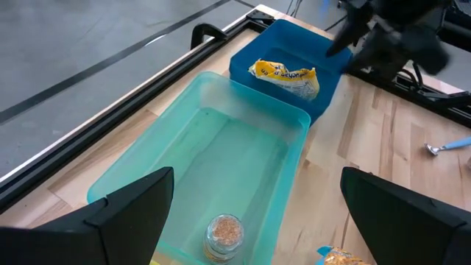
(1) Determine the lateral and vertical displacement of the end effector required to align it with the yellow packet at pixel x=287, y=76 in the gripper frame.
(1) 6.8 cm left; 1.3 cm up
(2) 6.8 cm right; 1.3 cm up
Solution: (2) 6.8 cm right; 1.3 cm up
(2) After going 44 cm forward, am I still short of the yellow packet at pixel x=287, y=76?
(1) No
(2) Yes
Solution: (1) No
